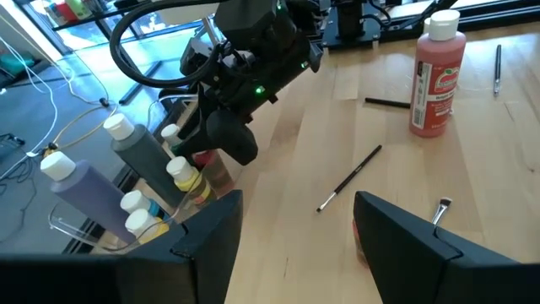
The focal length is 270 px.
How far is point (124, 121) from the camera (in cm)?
33.2
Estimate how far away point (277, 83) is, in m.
0.323
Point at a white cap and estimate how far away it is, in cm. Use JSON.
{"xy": [56, 165], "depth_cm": 30.6}
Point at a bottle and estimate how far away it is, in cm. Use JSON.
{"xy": [441, 43], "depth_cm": 30.2}
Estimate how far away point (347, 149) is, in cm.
41.9
